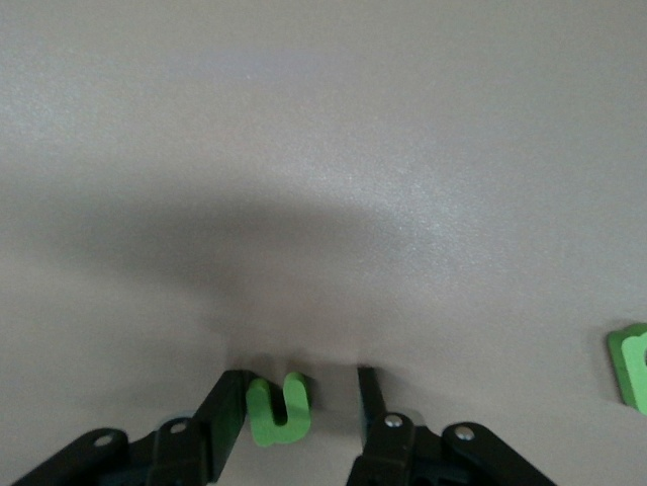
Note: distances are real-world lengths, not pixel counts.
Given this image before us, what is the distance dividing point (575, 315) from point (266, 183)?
0.431ft

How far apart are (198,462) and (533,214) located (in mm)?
139

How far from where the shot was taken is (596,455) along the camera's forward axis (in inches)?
6.21

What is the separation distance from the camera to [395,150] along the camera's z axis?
14.6cm

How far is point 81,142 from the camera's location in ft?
0.469

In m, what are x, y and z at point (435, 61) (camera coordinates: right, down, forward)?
(0.041, -0.068, 0.144)

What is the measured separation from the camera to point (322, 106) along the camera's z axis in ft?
0.474

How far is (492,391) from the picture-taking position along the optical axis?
155 mm

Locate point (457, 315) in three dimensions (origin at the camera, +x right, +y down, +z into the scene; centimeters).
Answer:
(5.1, 2.8, 15.2)

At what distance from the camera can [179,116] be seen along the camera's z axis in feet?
0.470

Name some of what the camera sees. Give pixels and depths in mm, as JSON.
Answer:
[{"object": "green foam U-shaped letter", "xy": [280, 432], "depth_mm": 146}]

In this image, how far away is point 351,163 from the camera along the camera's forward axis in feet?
0.480

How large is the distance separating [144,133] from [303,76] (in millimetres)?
62

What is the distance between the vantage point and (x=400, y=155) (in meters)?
0.147

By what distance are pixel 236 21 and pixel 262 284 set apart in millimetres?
97

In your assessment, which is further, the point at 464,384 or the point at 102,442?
the point at 464,384

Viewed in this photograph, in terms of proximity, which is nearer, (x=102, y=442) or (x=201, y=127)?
(x=102, y=442)
